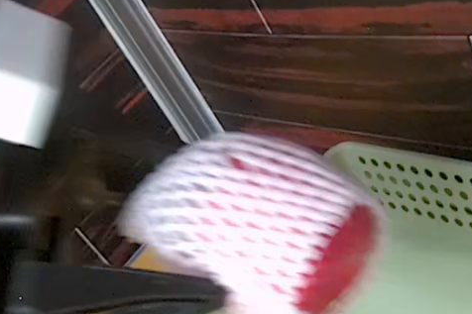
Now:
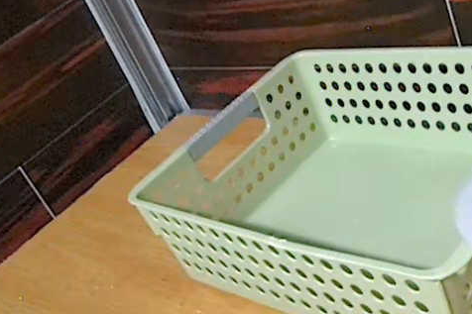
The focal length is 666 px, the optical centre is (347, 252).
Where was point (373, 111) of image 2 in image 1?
[419, 204]
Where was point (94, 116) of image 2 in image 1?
hidden
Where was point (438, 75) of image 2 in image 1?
out of view
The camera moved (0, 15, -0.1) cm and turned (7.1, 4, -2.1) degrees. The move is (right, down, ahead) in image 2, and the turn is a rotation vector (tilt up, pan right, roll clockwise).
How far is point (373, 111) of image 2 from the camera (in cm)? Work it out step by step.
Same point in image 1: (419, 204)
Lens distortion: small, but non-square pixels can throw off triangulation
Depth by eye ~ 57.4 cm
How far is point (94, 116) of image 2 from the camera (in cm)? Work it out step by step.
Same point in image 1: hidden, so can't triangulate
Depth by eye ~ 83.6 cm
